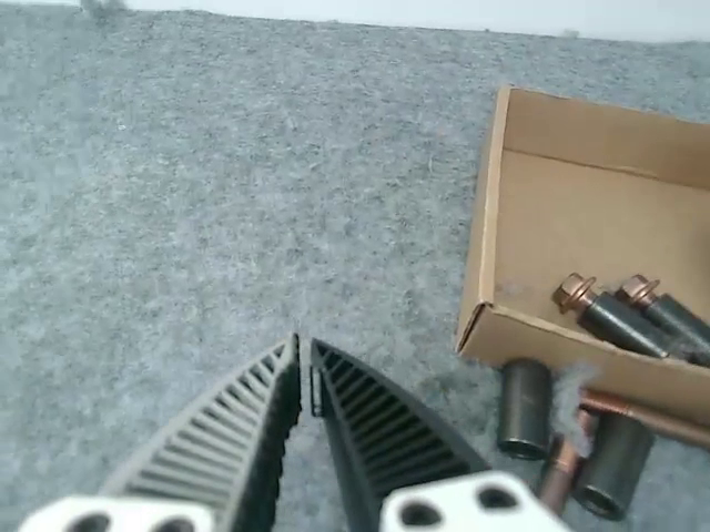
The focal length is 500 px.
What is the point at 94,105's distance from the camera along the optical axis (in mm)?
264

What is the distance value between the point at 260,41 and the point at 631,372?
0.258m

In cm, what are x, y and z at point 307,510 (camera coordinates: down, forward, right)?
(7.7, 16.0, -1.5)

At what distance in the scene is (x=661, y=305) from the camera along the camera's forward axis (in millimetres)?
201

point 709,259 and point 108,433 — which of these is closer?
point 108,433

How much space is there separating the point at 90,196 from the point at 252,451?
0.188 metres

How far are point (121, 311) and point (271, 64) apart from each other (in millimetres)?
164

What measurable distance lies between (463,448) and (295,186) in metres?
0.169

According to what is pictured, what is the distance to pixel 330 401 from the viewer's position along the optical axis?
0.358 ft

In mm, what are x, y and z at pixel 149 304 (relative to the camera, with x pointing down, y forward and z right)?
(14, 200, -82)

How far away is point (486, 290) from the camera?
170 millimetres

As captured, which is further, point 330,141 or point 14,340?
point 330,141

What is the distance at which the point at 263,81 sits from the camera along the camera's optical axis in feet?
0.904

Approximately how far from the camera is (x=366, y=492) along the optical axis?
0.083 metres

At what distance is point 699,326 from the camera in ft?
0.632

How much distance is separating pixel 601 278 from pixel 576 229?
31 mm

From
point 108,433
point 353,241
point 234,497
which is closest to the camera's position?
point 234,497

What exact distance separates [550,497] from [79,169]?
0.242 m

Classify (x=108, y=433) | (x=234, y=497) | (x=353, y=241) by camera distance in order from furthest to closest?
(x=353, y=241) → (x=108, y=433) → (x=234, y=497)

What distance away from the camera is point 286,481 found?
165 mm

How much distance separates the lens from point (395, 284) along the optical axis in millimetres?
209

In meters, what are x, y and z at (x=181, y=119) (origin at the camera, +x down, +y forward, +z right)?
(-0.077, 0.259, -0.090)
